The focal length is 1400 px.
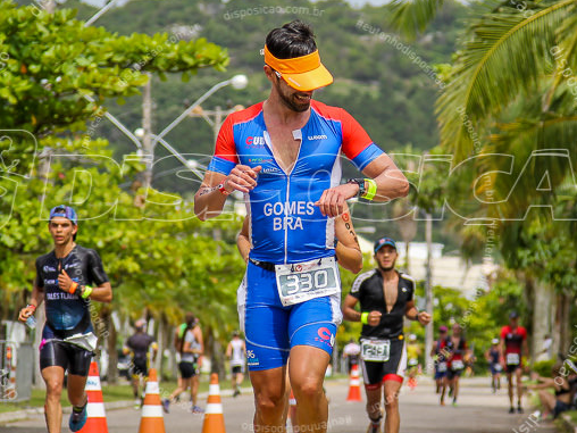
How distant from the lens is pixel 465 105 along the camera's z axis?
63.3 ft

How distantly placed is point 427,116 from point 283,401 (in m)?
53.1

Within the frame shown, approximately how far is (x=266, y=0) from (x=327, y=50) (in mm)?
3606

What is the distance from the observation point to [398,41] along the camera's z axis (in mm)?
20952

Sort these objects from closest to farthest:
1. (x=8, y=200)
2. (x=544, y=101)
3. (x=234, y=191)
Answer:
(x=234, y=191)
(x=8, y=200)
(x=544, y=101)

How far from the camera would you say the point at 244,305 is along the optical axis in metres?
6.47

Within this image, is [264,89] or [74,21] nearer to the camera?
[74,21]

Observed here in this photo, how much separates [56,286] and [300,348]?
18.4 ft

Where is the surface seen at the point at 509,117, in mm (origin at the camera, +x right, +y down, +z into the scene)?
(4427, -1980, 28152)

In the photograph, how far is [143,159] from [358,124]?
23.8 m

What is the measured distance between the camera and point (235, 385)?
38.1 metres

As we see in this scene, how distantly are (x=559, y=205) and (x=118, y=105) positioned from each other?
1663cm

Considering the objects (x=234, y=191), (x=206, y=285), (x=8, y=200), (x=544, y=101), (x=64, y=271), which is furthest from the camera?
(x=206, y=285)

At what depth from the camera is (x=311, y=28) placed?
21.4ft

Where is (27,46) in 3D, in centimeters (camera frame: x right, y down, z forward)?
(-346, -226, 1865)

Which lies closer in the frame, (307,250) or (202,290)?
(307,250)

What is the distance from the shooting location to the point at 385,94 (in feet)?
198

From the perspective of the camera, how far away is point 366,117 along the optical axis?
177ft

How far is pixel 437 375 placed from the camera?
1511 inches

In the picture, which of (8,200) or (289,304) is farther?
(8,200)

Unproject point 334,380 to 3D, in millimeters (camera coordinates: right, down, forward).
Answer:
(2528, 8987, 77117)

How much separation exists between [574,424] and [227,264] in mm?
25851

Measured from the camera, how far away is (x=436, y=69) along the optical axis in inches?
1154
